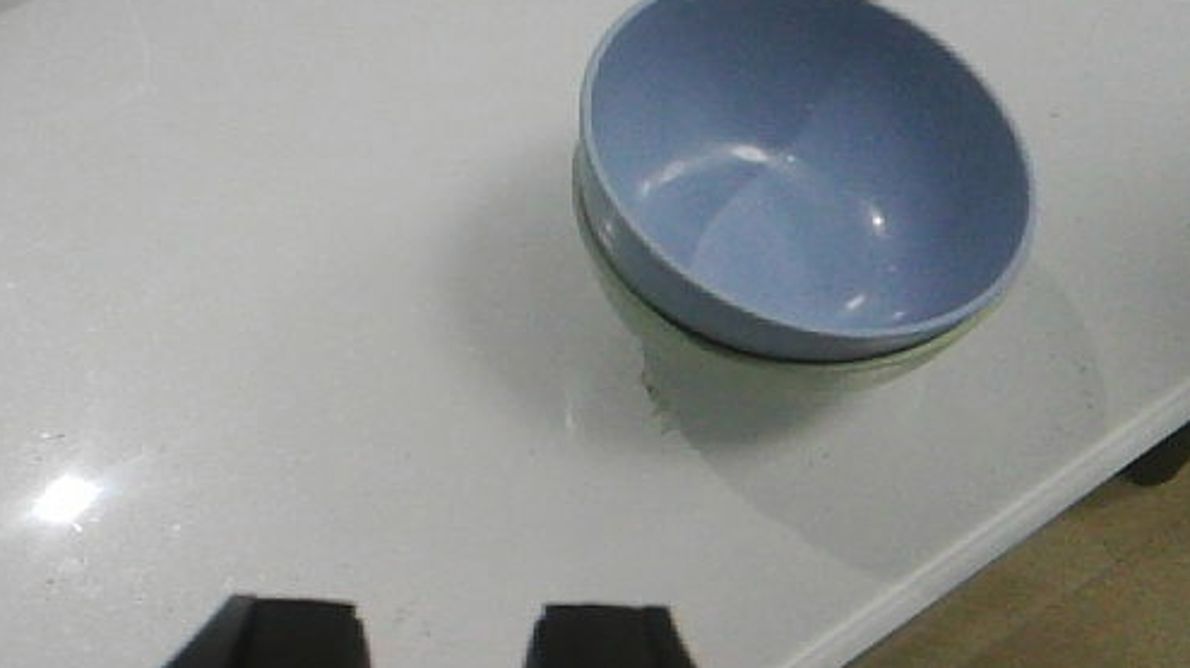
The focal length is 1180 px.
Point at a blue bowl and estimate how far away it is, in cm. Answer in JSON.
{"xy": [804, 179], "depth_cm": 39.7}
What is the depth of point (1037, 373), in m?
0.38
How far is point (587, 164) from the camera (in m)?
0.33
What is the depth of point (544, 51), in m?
0.46
